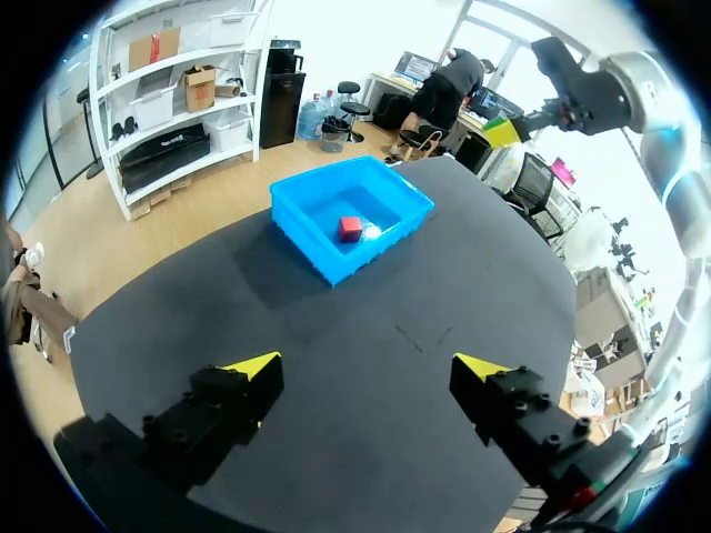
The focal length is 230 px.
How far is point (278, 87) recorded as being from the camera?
1252mm

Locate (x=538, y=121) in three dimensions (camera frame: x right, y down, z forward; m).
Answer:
(0.167, -0.146, 0.144)

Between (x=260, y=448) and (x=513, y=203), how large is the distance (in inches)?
74.90

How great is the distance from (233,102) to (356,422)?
1.681 metres

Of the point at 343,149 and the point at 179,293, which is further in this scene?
the point at 343,149

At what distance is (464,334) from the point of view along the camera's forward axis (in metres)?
0.339

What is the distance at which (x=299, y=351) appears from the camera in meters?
0.256

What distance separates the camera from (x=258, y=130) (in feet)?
4.462

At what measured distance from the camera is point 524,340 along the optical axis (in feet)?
1.213

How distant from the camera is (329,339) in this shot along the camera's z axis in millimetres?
276

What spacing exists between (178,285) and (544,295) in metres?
0.755

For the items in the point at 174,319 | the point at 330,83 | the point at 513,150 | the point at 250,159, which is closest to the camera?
the point at 174,319

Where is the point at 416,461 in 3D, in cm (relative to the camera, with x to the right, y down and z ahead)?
(6.0, 23.0, 21.0)

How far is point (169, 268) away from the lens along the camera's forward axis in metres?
0.252

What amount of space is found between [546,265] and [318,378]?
69.6 centimetres

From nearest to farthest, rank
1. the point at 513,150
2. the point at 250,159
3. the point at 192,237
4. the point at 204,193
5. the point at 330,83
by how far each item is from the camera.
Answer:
the point at 192,237
the point at 204,193
the point at 250,159
the point at 330,83
the point at 513,150

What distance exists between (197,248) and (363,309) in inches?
10.66

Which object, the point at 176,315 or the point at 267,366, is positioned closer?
the point at 267,366

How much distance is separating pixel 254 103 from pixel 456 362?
1764mm

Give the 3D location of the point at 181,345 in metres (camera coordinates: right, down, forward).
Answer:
(-0.223, 0.090, 0.207)

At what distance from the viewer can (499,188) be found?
2591 millimetres

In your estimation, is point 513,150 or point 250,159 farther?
point 513,150

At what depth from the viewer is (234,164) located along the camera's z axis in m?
1.465
